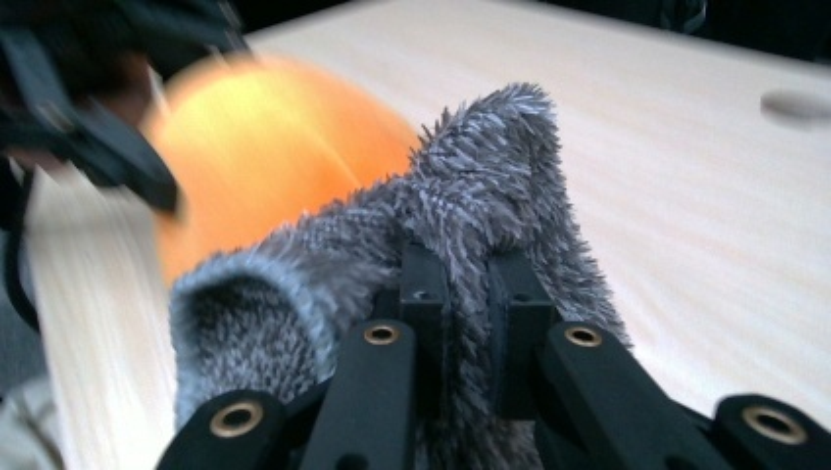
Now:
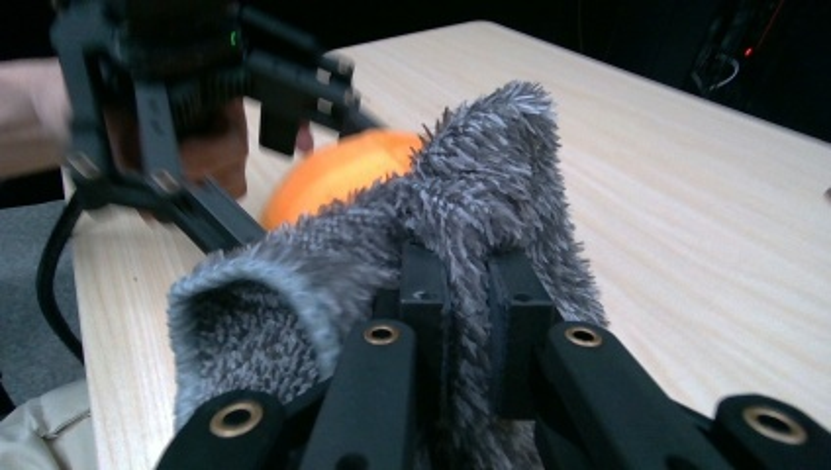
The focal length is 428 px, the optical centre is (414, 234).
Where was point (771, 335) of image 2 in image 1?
[699, 235]
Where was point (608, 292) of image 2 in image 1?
hidden
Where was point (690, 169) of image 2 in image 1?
[632, 94]
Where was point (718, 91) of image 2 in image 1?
[690, 29]
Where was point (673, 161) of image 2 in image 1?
[615, 89]
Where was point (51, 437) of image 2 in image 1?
[34, 420]
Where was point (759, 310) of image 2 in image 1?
[690, 214]
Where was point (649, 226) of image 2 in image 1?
[588, 151]
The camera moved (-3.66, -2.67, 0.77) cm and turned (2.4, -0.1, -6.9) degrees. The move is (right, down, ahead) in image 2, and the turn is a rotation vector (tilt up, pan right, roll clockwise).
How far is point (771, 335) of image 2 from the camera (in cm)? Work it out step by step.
Match in image 1: (699, 235)
Lens distortion: small
Without the rotation = (699, 235) rotated by (-2.4, 0.1, 6.9) degrees = (698, 287)
Shift in x = 698 - 771 = -73 px
Pixels from centre = 698 - 414 = 284 px
Depth = (focal length * move right - pixels from centre * move ahead) / shift = (428 * (-3.66) - 284 * 0.77) / (-73) = (-1566.48 - 218.68) / (-73) = -1785.16 / (-73) = 24.5 cm
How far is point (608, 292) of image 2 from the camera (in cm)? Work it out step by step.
Match in image 1: hidden, so can't triangulate
Estimated depth ~ 26.3 cm
